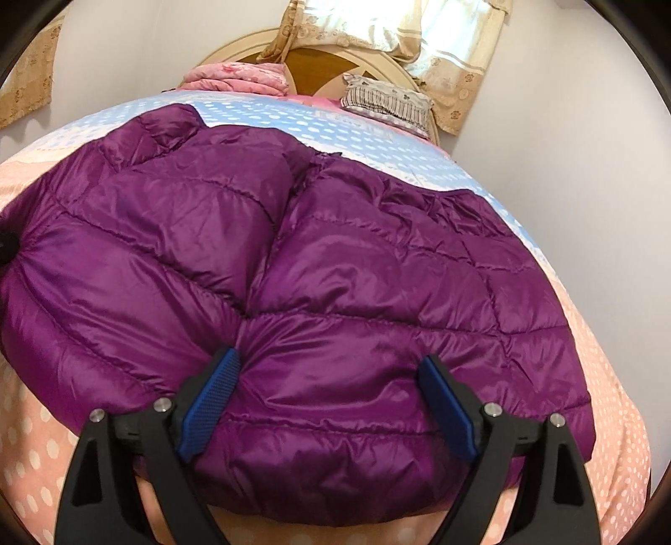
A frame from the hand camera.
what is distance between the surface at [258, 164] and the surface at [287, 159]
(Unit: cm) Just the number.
2.6
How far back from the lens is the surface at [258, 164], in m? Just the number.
0.139
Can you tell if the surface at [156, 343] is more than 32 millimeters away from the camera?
yes
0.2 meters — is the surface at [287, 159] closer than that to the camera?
yes
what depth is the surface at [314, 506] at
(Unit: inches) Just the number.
2.4
